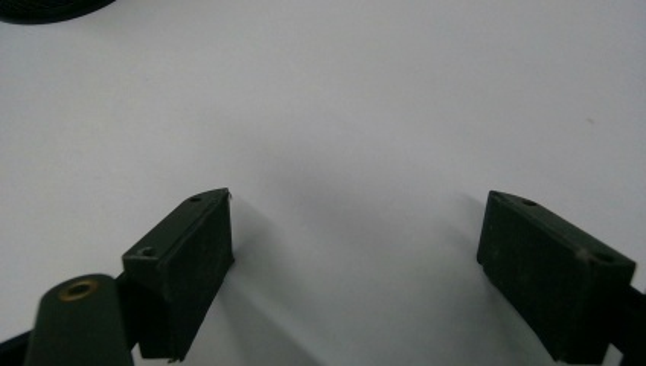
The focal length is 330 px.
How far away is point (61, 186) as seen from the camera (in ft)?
0.378

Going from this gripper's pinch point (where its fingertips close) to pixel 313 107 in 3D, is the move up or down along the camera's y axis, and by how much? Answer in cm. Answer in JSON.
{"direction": "up", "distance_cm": 3.8}

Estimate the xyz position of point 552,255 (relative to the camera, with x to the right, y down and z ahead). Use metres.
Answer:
(0.045, 0.014, 0.063)

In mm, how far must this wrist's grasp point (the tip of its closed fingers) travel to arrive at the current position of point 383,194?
13

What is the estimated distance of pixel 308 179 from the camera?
115mm

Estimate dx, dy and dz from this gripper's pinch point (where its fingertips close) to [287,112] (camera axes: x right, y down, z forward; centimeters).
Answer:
(-2.2, -3.6, 1.7)

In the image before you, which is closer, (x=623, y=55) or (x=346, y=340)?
(x=346, y=340)

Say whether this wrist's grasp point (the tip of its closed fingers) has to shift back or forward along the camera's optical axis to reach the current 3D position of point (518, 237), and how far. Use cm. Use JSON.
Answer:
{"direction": "back", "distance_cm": 3.9}

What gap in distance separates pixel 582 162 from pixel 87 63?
0.203m

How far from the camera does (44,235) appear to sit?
0.351 feet

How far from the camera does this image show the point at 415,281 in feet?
0.324

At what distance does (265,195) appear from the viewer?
0.369 ft

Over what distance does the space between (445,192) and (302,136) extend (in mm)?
55

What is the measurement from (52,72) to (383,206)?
151mm

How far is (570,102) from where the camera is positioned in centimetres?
13.1

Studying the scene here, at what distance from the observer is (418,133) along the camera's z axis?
0.407ft

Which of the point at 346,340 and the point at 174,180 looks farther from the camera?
the point at 174,180

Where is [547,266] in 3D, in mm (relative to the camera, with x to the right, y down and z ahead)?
(45, 16, 65)

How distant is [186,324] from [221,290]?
32 mm

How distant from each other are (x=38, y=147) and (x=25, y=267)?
1.86 inches

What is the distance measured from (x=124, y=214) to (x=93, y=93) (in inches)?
2.39

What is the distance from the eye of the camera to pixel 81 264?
0.102 metres

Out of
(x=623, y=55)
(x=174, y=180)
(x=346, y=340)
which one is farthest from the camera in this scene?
(x=623, y=55)

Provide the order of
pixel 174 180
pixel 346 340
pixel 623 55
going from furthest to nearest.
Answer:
pixel 623 55
pixel 174 180
pixel 346 340

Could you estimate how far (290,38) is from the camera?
150 millimetres

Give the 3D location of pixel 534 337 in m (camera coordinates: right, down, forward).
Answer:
(0.059, 0.043, 0.091)
